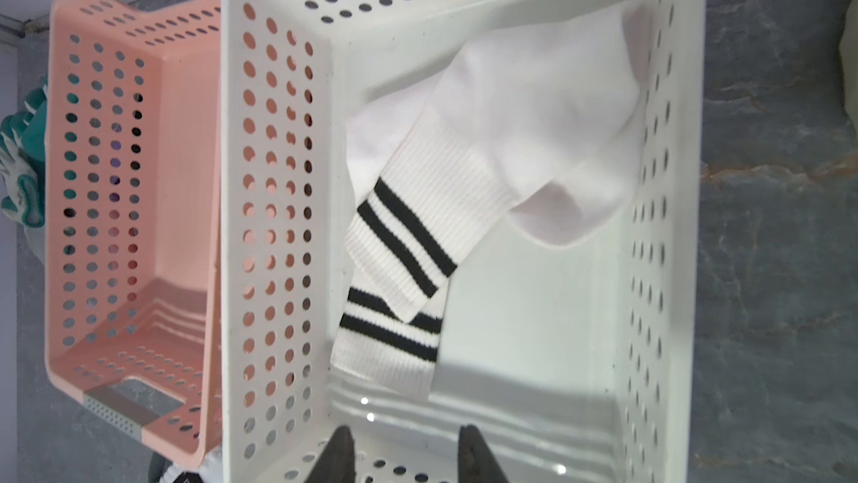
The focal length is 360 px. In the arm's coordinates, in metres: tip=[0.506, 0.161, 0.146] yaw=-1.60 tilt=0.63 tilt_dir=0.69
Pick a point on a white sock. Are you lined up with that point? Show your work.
White sock: at (535, 95)
Spot straight below the gripper: (497, 338)
Gap right in the picture ≈ 0.023 m
Gap up in the picture ≈ 0.117 m
Picture right, in the arm's axes = (cos(yaw), sin(yaw)) = (cos(-1.60), sin(-1.60)) = (-0.029, -1.000)
Picture up, in the arm's axes = (-sin(yaw), cos(yaw)) = (1.000, -0.029)
Move = gap right · picture right + gap up · picture up = 0.023 · (-0.029, -1.000) + 0.117 · (1.000, -0.029) = (0.116, -0.026) m
Target = tip + move = (0.506, 0.161) + (0.116, -0.026) = (0.622, 0.135) m
Length of the move = √(0.116² + (-0.026)²) = 0.119 m
Lined up (within 0.02 m)? 0.119 ≥ 0.02, so no
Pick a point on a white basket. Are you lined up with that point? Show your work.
White basket: at (567, 349)
Spot straight below the gripper: (497, 338)
Gap right in the picture ≈ 0.037 m
Gap up in the picture ≈ -0.002 m
Picture right, in the arm's axes = (cos(yaw), sin(yaw)) = (cos(-1.60), sin(-1.60)) = (-0.029, -1.000)
Picture up, in the arm's axes = (-sin(yaw), cos(yaw)) = (1.000, -0.029)
Move = gap right · picture right + gap up · picture up = 0.037 · (-0.029, -1.000) + (-0.002) · (1.000, -0.029) = (-0.003, -0.037) m
Target = tip + move = (0.506, 0.161) + (-0.003, -0.037) = (0.503, 0.124) m
Length of the move = √((-0.003)² + (-0.037)²) = 0.037 m
Lined up (within 0.02 m)? 0.037 ≥ 0.02, so no
